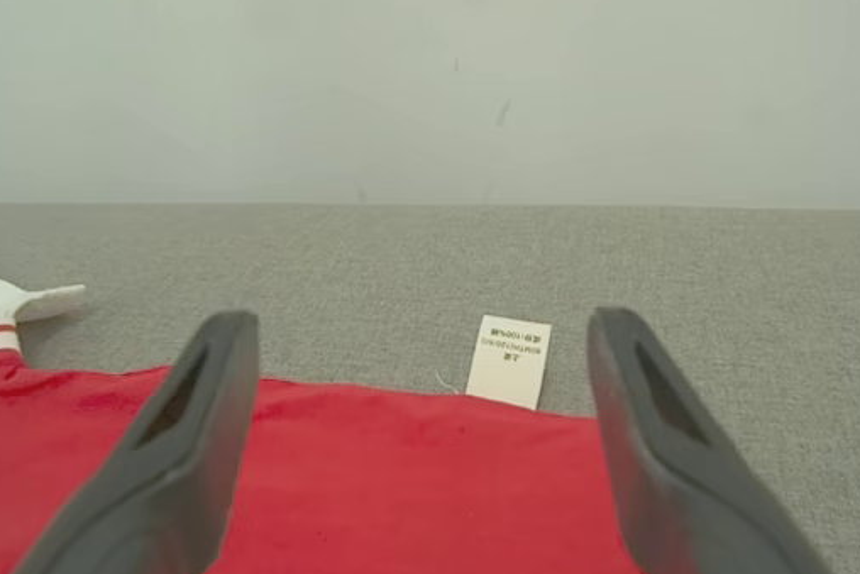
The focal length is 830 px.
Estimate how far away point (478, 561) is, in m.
0.237
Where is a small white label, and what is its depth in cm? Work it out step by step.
Location: (512, 342)
Endpoints: (501, 400), (517, 320)
Span in the image = sqrt((517 - 501)**2 + (400 - 320)**2) = 82 px
Real span ~ 2.9 cm
Distance from the camera = focal length * real span / span in the image = 830 * 2.9 / 82 = 29.4 cm
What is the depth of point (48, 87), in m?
0.669
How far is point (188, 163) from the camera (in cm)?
67.7
